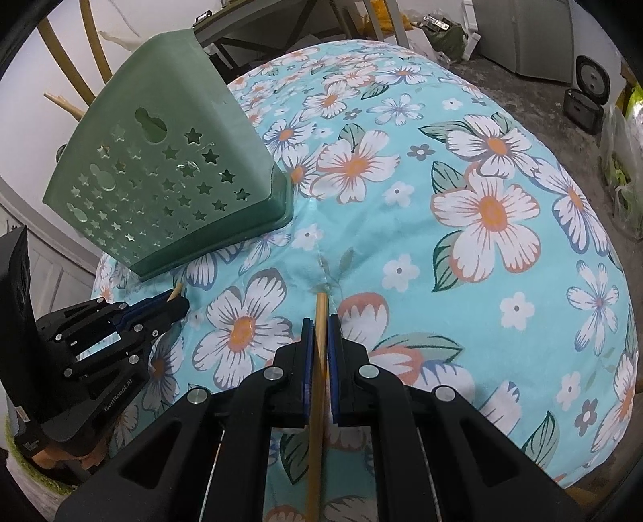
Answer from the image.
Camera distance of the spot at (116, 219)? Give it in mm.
142 millimetres

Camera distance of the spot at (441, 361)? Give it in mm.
88 millimetres

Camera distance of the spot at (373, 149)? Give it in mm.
159 millimetres

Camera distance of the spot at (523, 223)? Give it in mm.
96 millimetres

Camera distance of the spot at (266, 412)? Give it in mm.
62 millimetres

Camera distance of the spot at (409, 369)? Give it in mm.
92 millimetres

